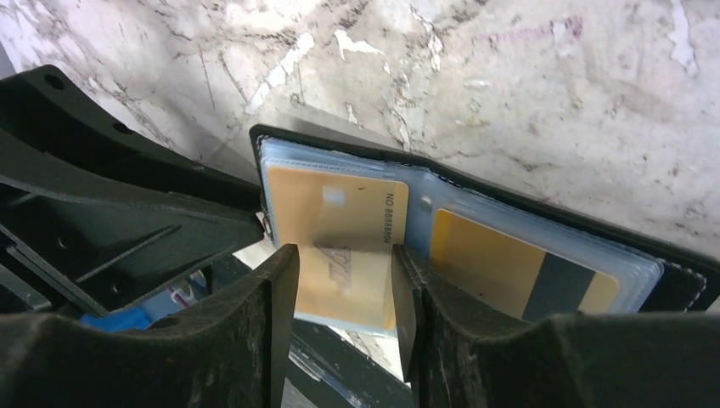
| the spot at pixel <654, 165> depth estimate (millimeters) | 88 |
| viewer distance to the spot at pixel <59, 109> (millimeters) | 159 |
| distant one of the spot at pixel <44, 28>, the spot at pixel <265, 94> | spot at pixel <44, 28> |
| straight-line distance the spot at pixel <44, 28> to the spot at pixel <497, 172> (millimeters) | 380 |
